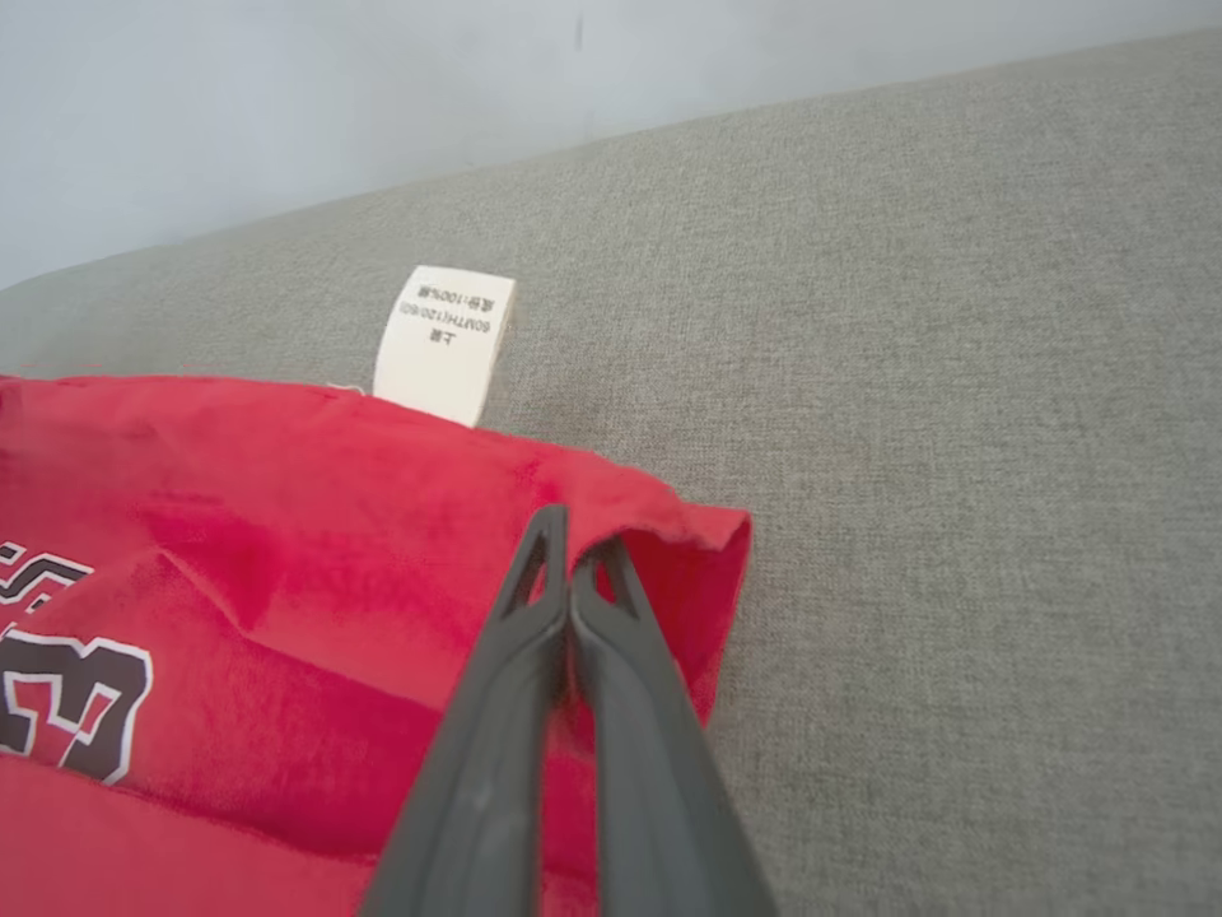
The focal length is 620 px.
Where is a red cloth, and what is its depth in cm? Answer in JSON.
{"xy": [219, 549], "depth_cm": 17.9}
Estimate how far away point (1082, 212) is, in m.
0.165
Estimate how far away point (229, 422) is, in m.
0.166
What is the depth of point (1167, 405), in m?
0.129
